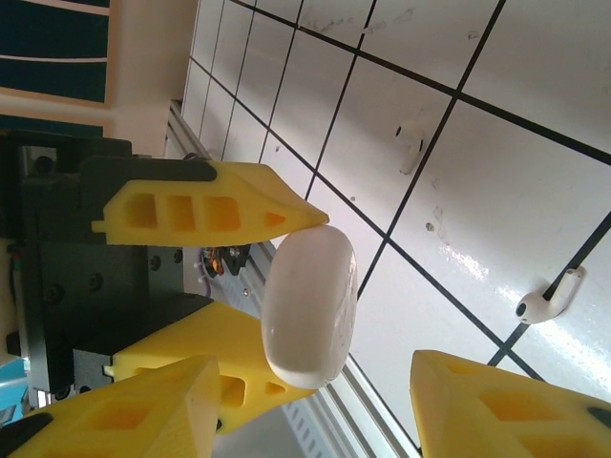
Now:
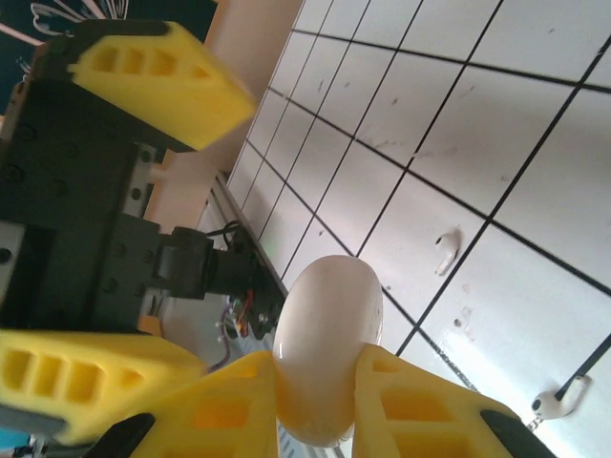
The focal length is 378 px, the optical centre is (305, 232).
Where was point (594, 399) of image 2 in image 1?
[589, 294]
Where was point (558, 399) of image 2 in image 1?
[546, 299]
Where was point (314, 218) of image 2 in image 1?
[269, 134]
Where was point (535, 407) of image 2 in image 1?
[519, 313]
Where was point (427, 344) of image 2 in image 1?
[400, 257]
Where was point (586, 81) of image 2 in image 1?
out of view
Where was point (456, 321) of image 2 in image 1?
[428, 224]
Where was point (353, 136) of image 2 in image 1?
[296, 25]
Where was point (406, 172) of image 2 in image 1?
[357, 55]
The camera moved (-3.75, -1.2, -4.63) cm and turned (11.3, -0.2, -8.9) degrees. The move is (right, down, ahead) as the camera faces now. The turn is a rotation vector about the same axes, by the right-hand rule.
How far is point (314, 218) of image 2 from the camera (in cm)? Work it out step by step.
Same point in image 1: (269, 134)
Lens distortion: small
Without the rotation = (269, 134) rotated by (-11.3, 0.2, 8.9) degrees = (281, 206)
Parallax in x = 281 − 314 = -33 px
Pixels from centre = 281 − 305 = -24 px
Depth = (focal length × move right − pixels from centre × move ahead) / parallax = (378 × (-3.75) − (-24) × (-4.63)) / (-33) = (-1417.5 − 111.12) / (-33) = -1528.62 / (-33) = 46.3 cm
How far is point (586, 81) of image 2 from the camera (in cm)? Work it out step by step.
Same point in image 1: out of view, so can't triangulate
Estimated depth ≈ 23.5 cm
